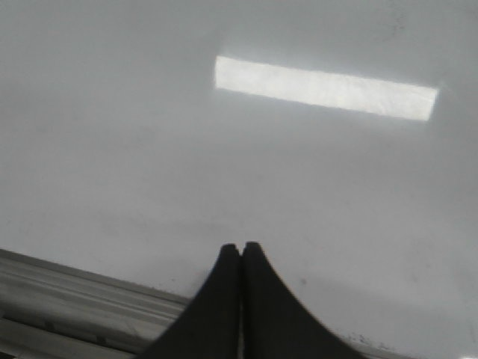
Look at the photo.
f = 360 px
> The distance from the gripper fingertips to the board at (x=225, y=172) is what?
A) 1 inch
B) 3 inches
B
